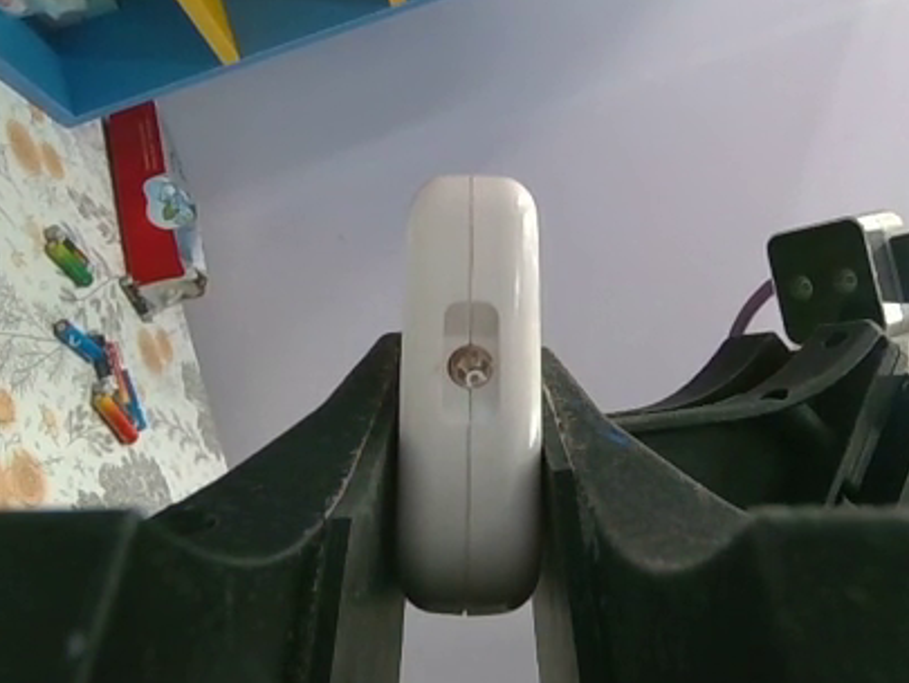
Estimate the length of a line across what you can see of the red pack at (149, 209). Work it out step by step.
True size: about 6.3 cm
Opposite edges: (117, 215), (192, 202)
Apparent size = sqrt((192 - 117)^2 + (215 - 202)^2) = 76 px
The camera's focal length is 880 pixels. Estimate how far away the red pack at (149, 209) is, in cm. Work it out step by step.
Distance = focal length * true size / apparent size = 880 * 6.3 / 76 = 72.9 cm
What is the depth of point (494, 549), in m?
0.095
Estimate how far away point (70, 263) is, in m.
0.569
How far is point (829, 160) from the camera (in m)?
0.860
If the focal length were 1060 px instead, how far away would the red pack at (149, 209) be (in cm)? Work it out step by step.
Distance = focal length * true size / apparent size = 1060 * 6.3 / 76 = 87.9 cm
